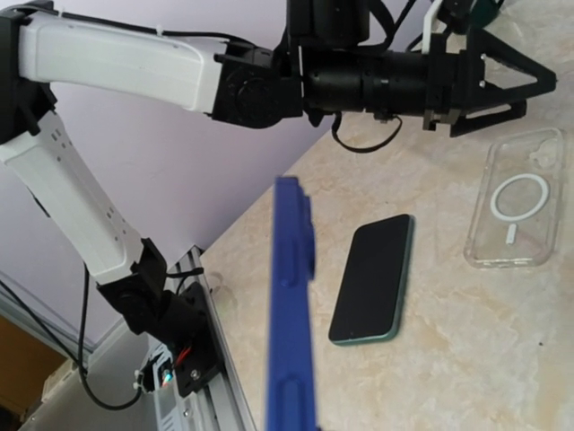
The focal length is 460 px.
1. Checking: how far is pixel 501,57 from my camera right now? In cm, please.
Roughly 32.0 cm
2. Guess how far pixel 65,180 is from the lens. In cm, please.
Roughly 43.1 cm
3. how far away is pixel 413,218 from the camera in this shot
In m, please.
Roughly 0.467 m
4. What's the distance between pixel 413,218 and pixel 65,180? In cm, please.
Roughly 35.7 cm
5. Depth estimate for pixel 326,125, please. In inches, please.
Roughly 30.9 in
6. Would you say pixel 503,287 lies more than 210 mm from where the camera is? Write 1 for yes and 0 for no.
1
